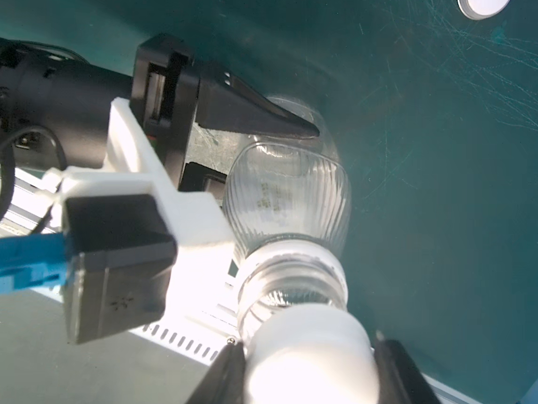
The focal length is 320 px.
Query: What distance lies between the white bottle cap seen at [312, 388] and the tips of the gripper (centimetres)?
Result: about 0.9 cm
